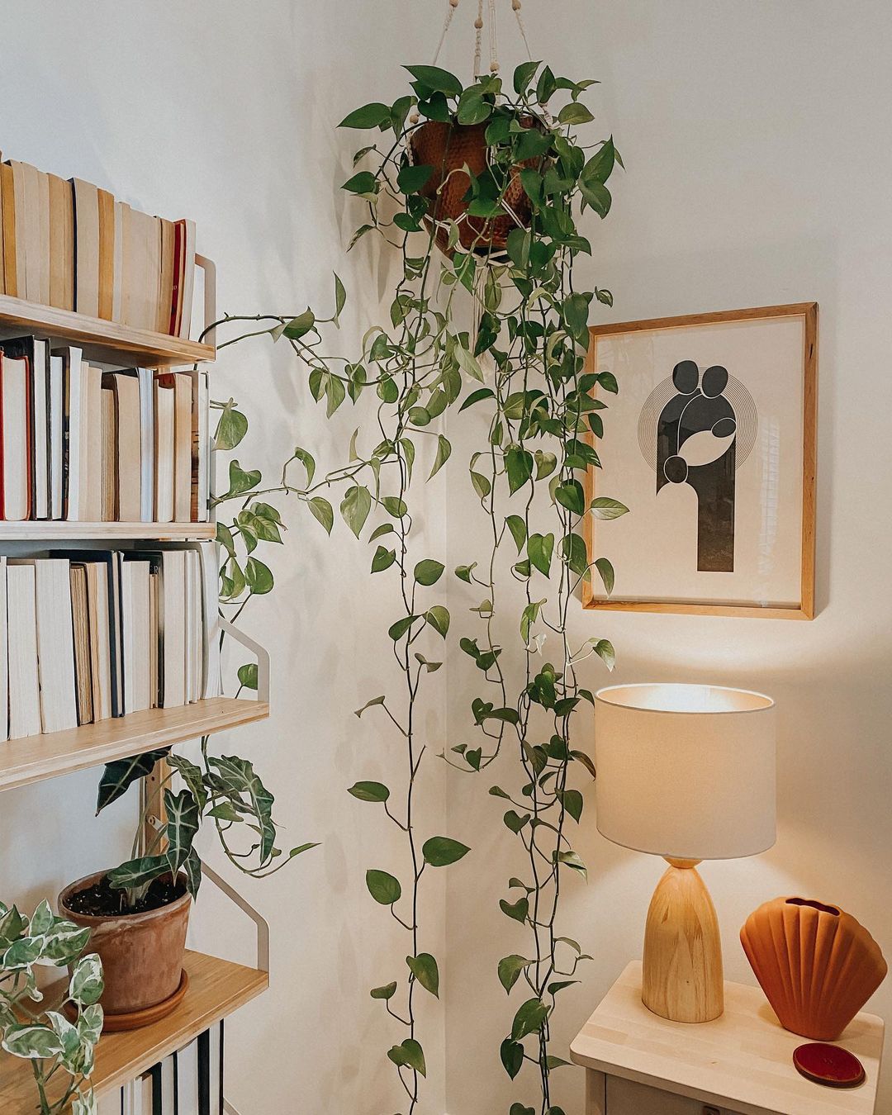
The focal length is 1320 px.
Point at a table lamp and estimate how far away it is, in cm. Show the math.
Location: (685, 818)
Opposite edges: (685, 685), (685, 1019)
Size in the image = 1019 - 685 = 334 px
Real size ≈ 43.0 cm
Depth = focal length * real size / size in the image = 1320 * 43.0 / 334 = 169.9 cm
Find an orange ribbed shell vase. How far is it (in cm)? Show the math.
Location: (812, 965)
Opposite edges: (763, 904), (854, 1016)
Size in the image = sqrt((854 - 763)^2 + (1016 - 904)^2) = 144 px
Real size ≈ 18.3 cm
Depth = focal length * real size / size in the image = 1320 * 18.3 / 144 = 167.8 cm
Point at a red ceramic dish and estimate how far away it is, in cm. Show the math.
Location: (828, 1065)
Opposite edges: (793, 1053), (864, 1076)
Size in the image = sqrt((864 - 793)^2 + (1076 - 1053)^2) = 75 px
Real size ≈ 9.3 cm
Depth = focal length * real size / size in the image = 1320 * 9.3 / 75 = 163.7 cm
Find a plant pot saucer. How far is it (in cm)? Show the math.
Location: (140, 1015)
Opposite edges: (69, 1018), (187, 989)
Size in the image = sqrt((187 - 69)^2 + (1018 - 989)^2) = 122 px
Real size ≈ 12.6 cm
Depth = focal length * real size / size in the image = 1320 * 12.6 / 122 = 136.3 cm
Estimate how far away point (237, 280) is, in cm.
169.7
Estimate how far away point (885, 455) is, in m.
1.80
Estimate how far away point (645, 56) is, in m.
1.95
